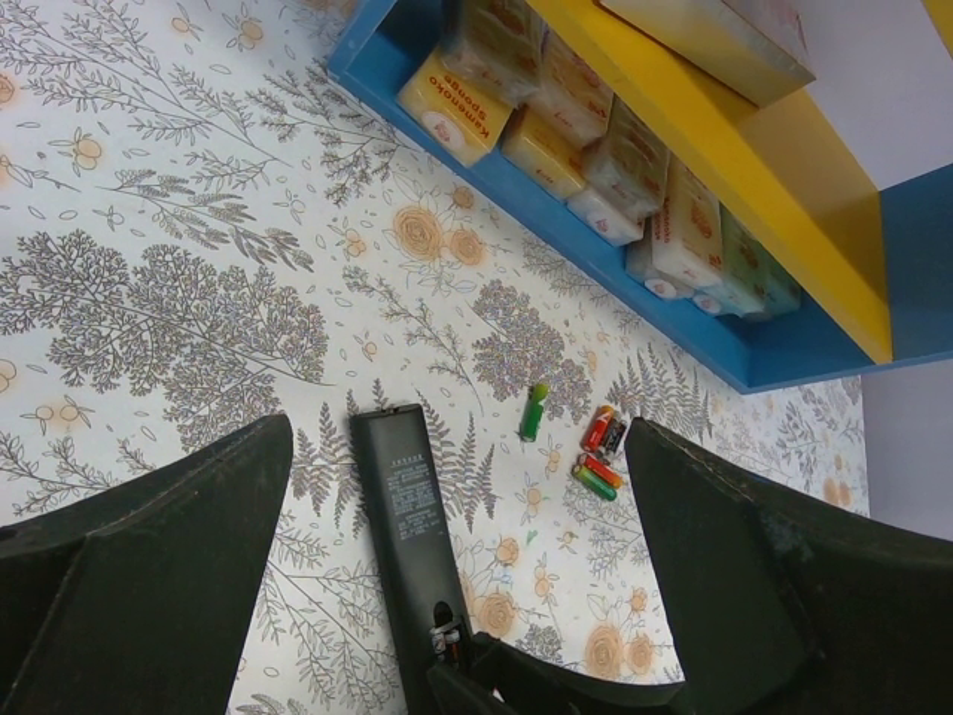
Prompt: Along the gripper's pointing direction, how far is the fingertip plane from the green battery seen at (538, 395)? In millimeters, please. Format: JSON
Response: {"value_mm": 169}

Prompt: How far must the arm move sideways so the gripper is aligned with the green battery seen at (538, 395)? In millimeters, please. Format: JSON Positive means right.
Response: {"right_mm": 53}

